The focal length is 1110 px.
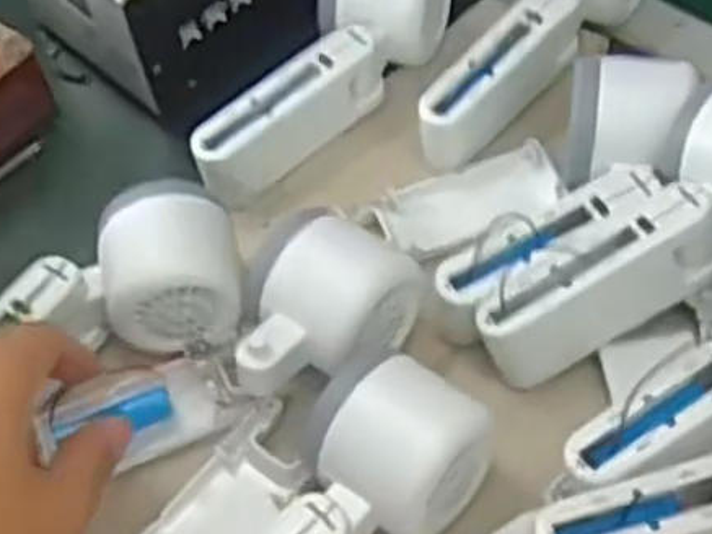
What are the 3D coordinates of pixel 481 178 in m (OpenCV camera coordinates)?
(0.059, -0.042, 0.528)

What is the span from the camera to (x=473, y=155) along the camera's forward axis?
52.8 cm

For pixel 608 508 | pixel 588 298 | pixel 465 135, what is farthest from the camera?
pixel 465 135

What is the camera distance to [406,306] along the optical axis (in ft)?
1.518

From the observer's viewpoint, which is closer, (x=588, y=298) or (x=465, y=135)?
(x=588, y=298)

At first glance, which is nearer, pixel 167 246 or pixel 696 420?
pixel 696 420

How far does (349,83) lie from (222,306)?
0.134 metres

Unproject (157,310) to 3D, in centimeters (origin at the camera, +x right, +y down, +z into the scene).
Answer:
(-8.2, 1.8, 45.6)

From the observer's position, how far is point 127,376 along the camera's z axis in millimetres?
474

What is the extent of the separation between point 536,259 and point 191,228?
143mm

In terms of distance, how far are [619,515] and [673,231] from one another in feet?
0.414

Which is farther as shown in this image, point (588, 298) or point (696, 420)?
point (588, 298)

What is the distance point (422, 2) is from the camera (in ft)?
1.785

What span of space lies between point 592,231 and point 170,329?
178 mm

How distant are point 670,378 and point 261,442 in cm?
16.2

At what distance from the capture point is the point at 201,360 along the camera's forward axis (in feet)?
1.530

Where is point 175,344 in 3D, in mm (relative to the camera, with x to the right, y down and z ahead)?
(-76, 33, 465)

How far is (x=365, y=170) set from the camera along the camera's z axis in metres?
0.564

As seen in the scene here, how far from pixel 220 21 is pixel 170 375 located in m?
0.193

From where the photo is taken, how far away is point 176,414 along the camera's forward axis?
0.460 metres

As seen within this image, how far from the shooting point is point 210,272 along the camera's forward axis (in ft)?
1.518

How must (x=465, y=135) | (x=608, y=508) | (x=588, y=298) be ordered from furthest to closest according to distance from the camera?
(x=465, y=135) > (x=588, y=298) > (x=608, y=508)

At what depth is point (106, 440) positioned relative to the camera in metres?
0.411
